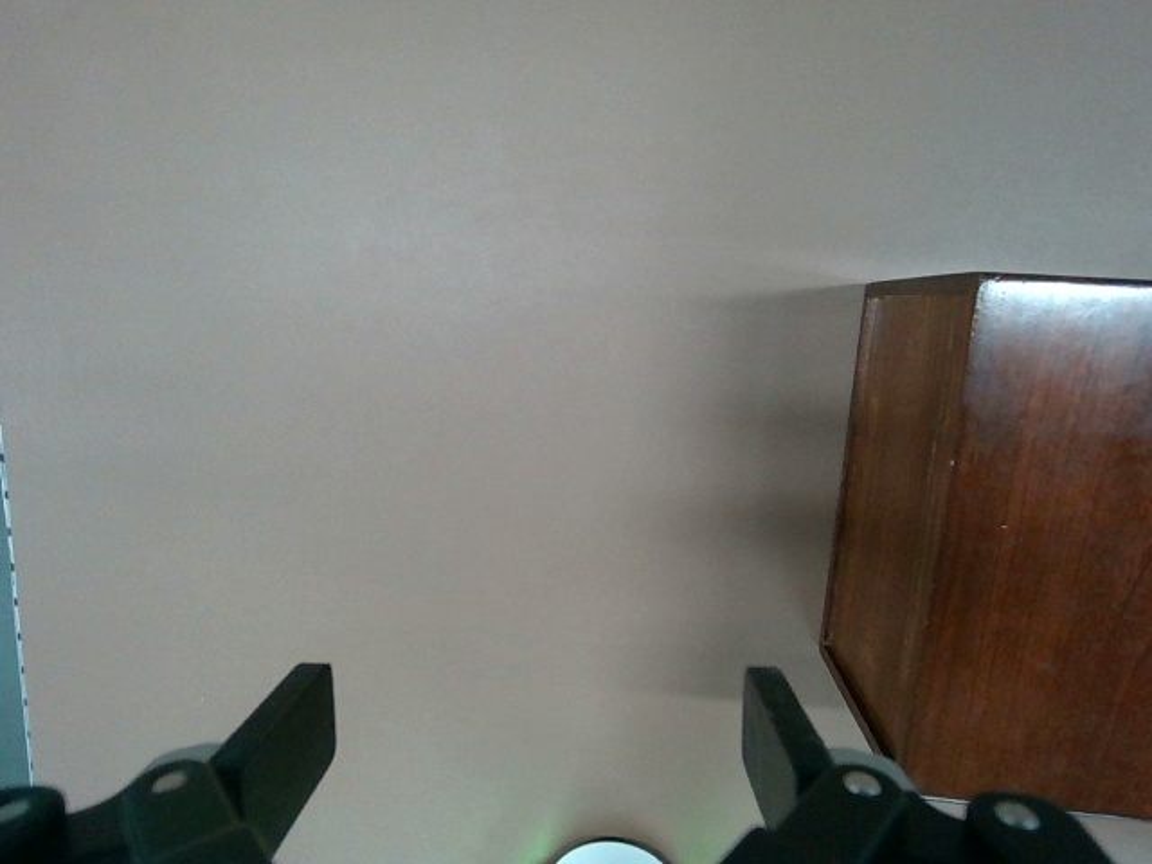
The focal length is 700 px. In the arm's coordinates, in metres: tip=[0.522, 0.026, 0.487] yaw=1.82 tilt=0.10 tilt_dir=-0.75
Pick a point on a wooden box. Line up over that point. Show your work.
Wooden box: pixel (990, 607)
Going straight down, the gripper lands at: (617, 429)
Error right in the picture ≈ 0.243 m
Error up in the picture ≈ -0.089 m
Picture right, in the arm's axes = (cos(yaw), sin(yaw)) = (cos(1.82), sin(1.82)) = (-0.247, 0.969)
Picture up, in the arm's axes = (-sin(yaw), cos(yaw)) = (-0.969, -0.247)
Move = error right × picture right + error up × picture up = 0.243 × (-0.247, 0.969) + (-0.089) × (-0.969, -0.247) = (0.026, 0.257) m
New position = tip + move = (0.522, 0.026) + (0.026, 0.257) = (0.548, 0.283) m
Length of the move = √(0.026² + 0.257²) = 0.258 m
Lined up before the move (within 0.02 m)? 0.258 ≥ 0.02, so no
